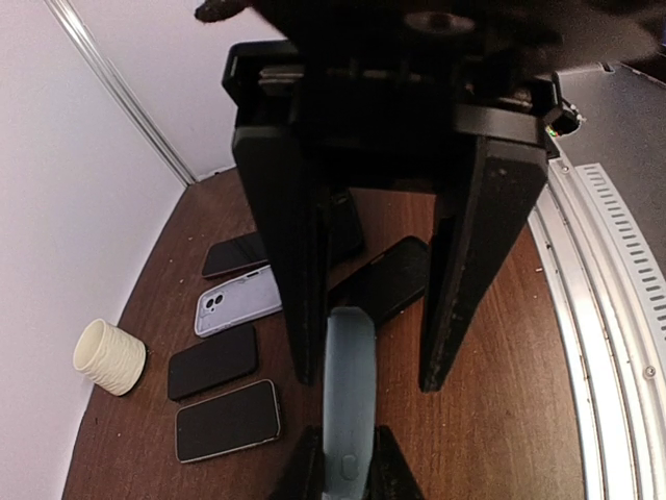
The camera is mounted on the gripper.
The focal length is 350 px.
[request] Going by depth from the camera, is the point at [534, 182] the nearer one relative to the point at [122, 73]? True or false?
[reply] True.
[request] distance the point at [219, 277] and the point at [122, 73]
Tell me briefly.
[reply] About 58.8 cm apart.
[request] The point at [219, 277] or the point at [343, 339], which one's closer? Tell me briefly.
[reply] I'd say the point at [343, 339].
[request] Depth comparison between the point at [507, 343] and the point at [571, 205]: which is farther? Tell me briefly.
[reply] I think the point at [571, 205].
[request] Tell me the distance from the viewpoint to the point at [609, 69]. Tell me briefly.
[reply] 47.6 cm, roughly.
